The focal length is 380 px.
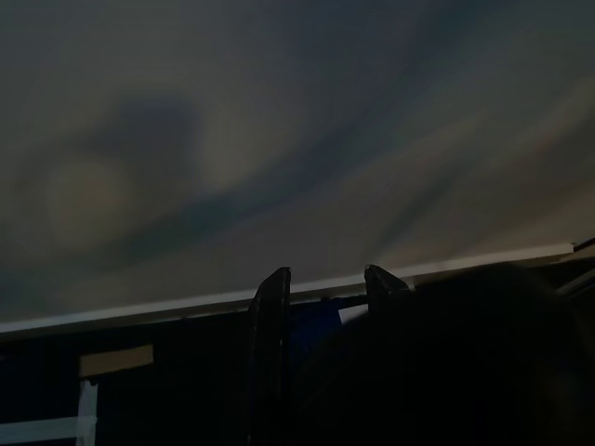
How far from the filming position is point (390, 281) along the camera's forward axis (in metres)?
0.110

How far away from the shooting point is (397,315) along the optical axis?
88 mm

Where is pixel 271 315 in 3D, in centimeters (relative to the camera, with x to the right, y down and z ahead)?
(-0.7, 2.3, 9.3)

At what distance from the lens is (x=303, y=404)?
76 mm

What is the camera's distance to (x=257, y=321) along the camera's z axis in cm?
9.2

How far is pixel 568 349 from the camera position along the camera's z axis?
0.082m

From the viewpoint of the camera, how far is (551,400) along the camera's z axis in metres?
0.075

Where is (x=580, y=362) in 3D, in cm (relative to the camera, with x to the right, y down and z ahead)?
(5.5, 2.8, 7.5)

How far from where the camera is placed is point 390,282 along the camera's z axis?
0.110 m

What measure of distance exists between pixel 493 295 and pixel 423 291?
0.030 meters

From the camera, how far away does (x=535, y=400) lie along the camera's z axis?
74 millimetres

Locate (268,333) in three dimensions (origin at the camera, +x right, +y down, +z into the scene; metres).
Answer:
(-0.008, 0.026, 0.089)

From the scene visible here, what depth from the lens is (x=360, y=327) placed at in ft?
0.277
